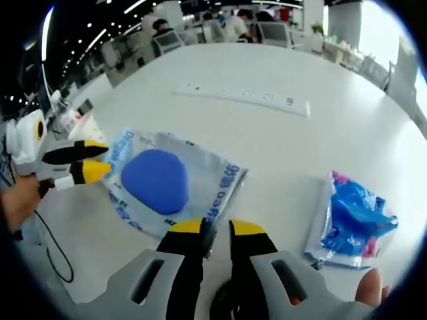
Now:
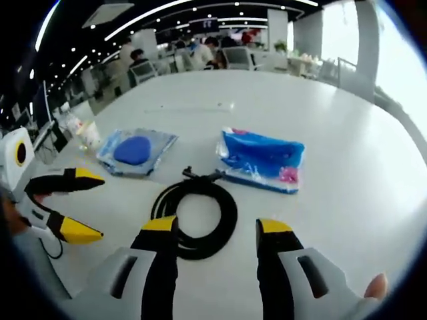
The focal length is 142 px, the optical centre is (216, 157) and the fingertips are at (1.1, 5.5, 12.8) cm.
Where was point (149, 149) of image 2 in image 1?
[185, 184]
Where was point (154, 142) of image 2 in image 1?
[193, 170]
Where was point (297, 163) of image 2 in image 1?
[381, 234]
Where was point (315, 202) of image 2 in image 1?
out of view
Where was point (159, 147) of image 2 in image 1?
[204, 183]
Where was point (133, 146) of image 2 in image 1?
[154, 168]
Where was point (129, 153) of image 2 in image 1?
[149, 183]
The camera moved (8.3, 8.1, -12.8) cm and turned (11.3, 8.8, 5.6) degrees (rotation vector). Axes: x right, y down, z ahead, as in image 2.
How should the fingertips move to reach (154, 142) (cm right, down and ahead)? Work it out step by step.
Same point in image 1: (193, 170)
Lens distortion: small
With the camera's turn undone = (193, 170) rotated by (-11.3, -8.8, -5.6) degrees = (171, 204)
Disparity in y = 204 − 142 = 62 px
Pixels from centre = 204 − 157 = 47 px
Depth = (focal length × move down − pixels from centre × move ahead) ÷ disparity = (142 × 8.1 − 47 × (-12.8)) ÷ 62 = (1150.2 − (-601.6)) ÷ 62 = 1751.8 ÷ 62 = 28.3 cm
Right of the camera ≈ -13.2 cm
Down from the camera ≈ -3.2 cm
Offset = (right, down, depth) − fingertips = (-13.2, -3.2, 28.3) − (1.1, 5.5, 12.8) = (-14.3, -8.7, 15.5) cm
Would closing now pinch that exact spot? no
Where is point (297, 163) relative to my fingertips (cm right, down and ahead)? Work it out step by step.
Same point in image 1: (381, 234)
Lens distortion: too large to triangulate
Estimated depth ≈ 19.7 cm
Right of the camera ≈ 12.9 cm
Down from the camera ≈ 1.0 cm
Offset = (right, down, depth) − fingertips = (12.9, 1.0, 19.7) − (1.1, 5.5, 12.8) = (11.8, -4.5, 6.9) cm
Would closing now pinch that exact spot? no
